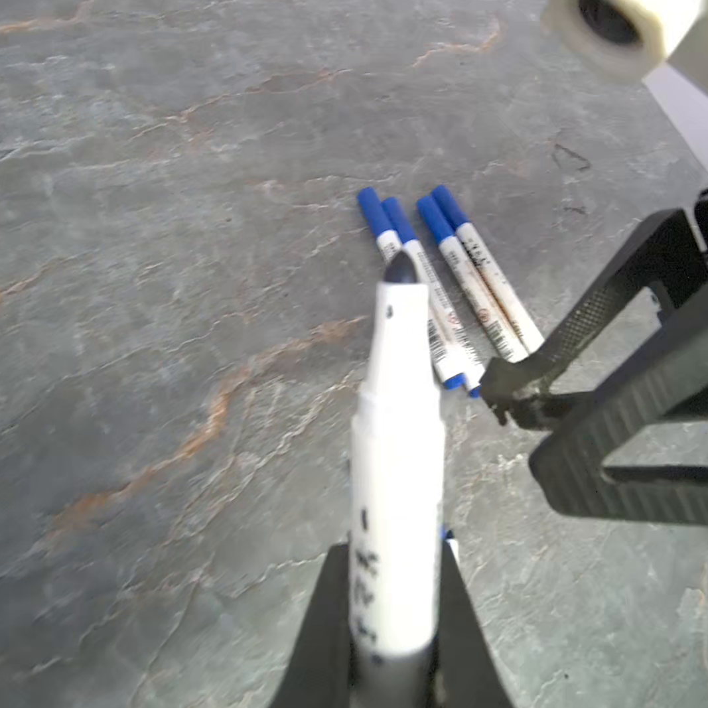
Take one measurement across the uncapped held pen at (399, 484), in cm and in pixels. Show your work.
Physical size ≈ 1.3 cm
Edges: (350, 483), (444, 485)
Apparent size = √((444 − 350)² + (485 − 483)²) = 94 px
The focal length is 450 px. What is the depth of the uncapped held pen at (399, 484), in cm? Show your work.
Depth = focal length × physical size / apparent size = 450 × 1.3 / 94 = 6.2 cm
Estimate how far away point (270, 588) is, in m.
0.195
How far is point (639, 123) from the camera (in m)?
0.525
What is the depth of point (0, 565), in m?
0.167
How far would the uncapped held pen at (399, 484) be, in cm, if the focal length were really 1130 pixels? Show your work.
Depth = focal length × physical size / apparent size = 1130 × 1.3 / 94 = 15.6 cm
